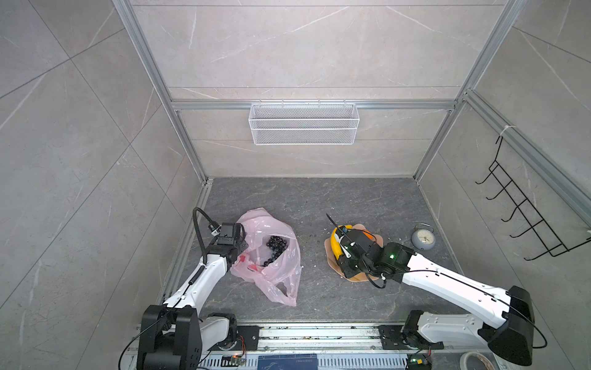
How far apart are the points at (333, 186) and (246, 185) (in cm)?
46.4
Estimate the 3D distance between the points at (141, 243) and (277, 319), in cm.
55.0
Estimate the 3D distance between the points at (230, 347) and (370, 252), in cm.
55.2
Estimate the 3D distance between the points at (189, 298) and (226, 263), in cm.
15.2
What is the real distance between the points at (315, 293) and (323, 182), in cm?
57.2
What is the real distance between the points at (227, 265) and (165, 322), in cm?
18.9
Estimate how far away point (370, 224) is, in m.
1.04
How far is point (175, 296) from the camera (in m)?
0.46
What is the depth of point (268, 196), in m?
1.15
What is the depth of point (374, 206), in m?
1.11
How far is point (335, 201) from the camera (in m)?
1.13
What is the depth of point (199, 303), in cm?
47.1
